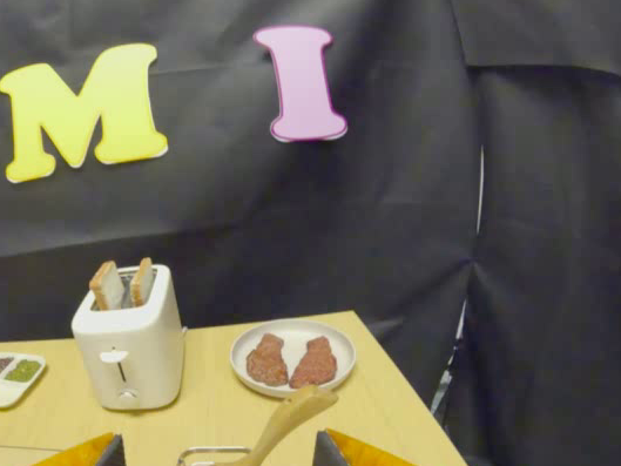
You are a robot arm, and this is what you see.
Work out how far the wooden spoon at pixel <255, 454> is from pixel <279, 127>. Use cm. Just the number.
70.3
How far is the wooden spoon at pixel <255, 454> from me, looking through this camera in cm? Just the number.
25.9
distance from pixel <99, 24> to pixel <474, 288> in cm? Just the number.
117.7
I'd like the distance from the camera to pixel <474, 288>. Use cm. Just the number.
96.0
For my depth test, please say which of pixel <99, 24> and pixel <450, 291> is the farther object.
pixel <450, 291>
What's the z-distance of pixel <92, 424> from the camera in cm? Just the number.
39.6
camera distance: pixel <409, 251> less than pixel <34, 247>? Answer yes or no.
no
